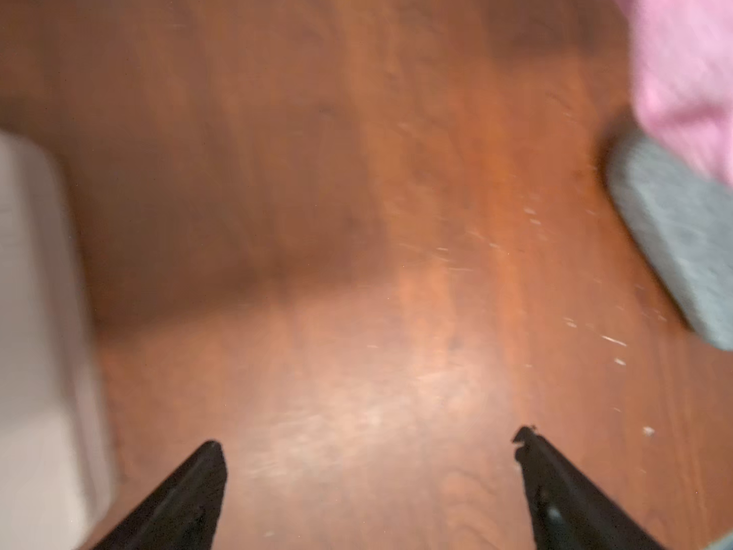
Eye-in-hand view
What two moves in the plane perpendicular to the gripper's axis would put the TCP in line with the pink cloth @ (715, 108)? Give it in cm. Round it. Right by 10 cm; up by 8 cm.
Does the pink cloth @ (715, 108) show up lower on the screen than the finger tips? No.
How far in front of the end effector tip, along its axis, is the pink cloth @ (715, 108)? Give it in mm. About 43 mm.
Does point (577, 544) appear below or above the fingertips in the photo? Below.
